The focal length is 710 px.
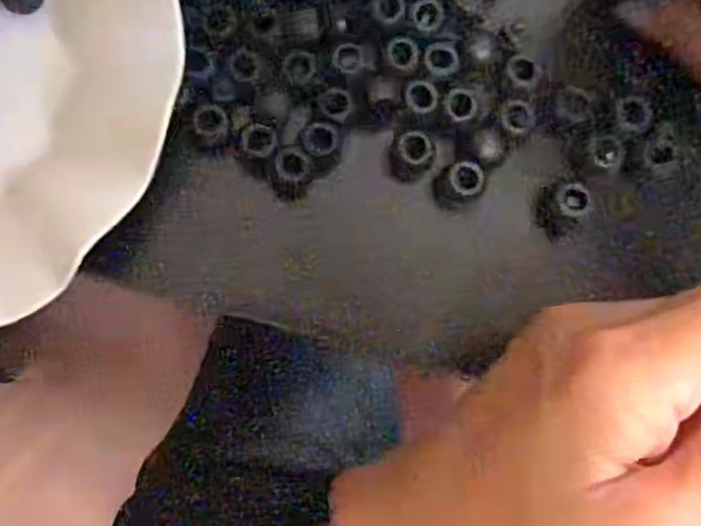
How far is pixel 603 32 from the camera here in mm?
249

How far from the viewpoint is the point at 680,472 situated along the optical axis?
0.586 ft

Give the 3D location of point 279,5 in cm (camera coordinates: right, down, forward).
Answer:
(-2.5, -8.7, 24.1)

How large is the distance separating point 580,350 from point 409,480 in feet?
0.20

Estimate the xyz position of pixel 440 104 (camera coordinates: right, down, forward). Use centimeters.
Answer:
(2.9, -5.3, 24.6)

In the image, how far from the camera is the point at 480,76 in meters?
0.25

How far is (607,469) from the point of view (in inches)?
6.99

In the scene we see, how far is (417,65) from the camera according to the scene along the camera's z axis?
247mm

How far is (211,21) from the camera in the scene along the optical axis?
0.765 ft

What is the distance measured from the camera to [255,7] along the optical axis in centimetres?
23.8

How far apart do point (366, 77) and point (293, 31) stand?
2.9 centimetres

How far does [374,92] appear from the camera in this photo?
0.804 feet

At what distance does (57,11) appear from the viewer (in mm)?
241

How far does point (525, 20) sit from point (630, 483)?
0.507 feet

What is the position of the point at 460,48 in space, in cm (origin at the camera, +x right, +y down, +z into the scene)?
(3.6, -7.3, 25.0)
